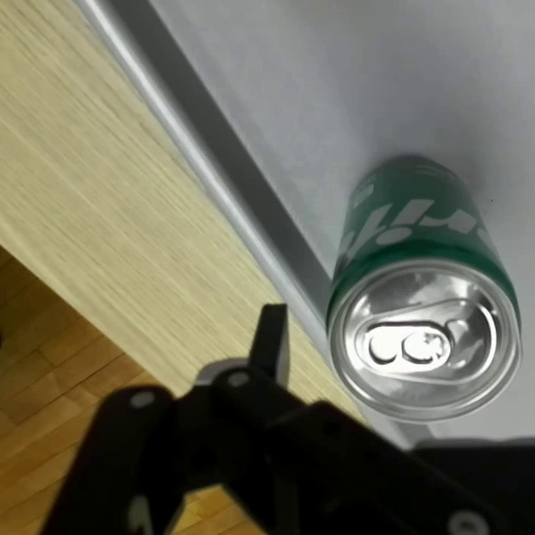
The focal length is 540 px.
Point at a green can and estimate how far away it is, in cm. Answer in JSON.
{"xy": [423, 289], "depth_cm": 14.5}
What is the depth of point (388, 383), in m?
0.16
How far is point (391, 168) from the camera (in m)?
0.22
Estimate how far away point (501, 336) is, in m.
0.15
